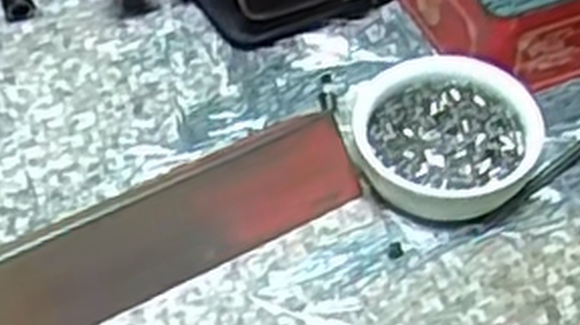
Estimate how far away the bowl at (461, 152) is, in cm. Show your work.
Opposite edges: (347, 137), (546, 137)
True span: about 7.9 cm
Span in the image = 546 - 347 = 199 px
Focal length: about 1130 px
Distance from the camera = focal length * true span / span in the image = 1130 * 7.9 / 199 = 44.9 cm
